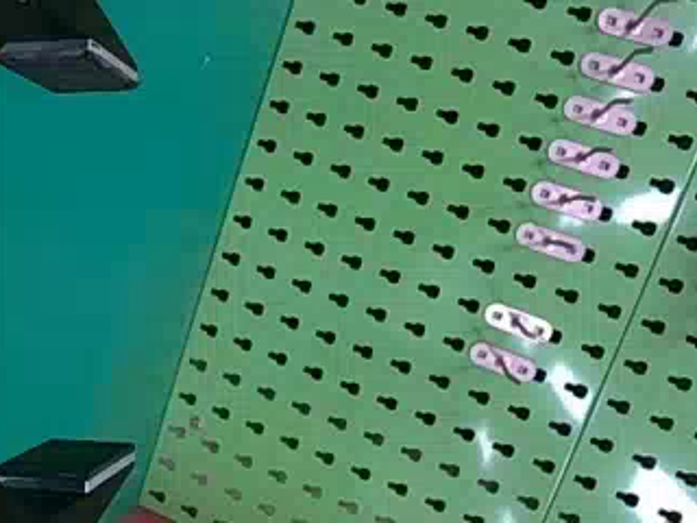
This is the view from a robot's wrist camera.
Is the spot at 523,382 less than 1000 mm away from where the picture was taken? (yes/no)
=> yes
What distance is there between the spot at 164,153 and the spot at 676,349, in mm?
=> 705
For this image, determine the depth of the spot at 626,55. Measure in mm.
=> 619
